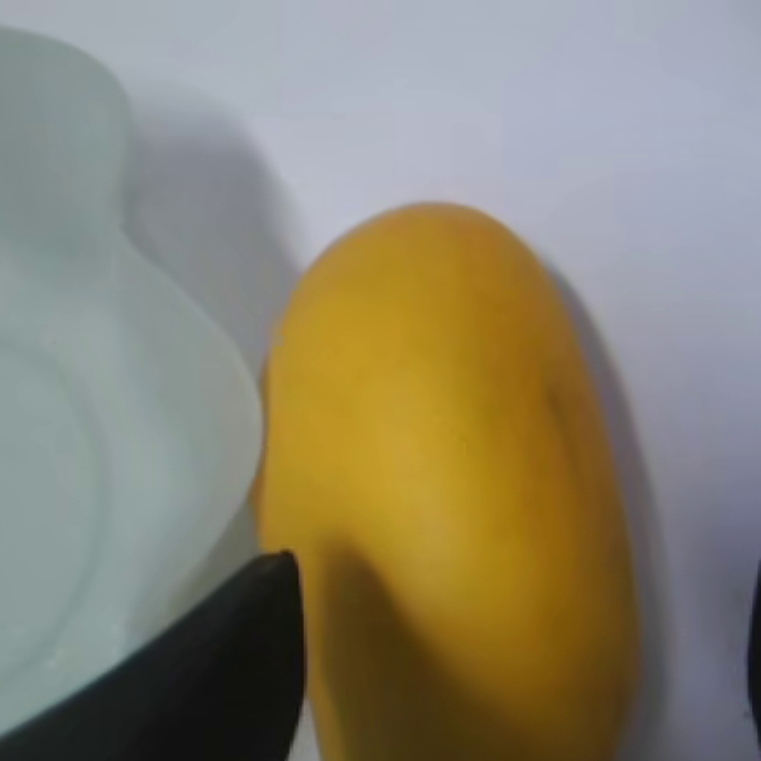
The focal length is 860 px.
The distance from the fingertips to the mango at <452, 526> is 17 mm.
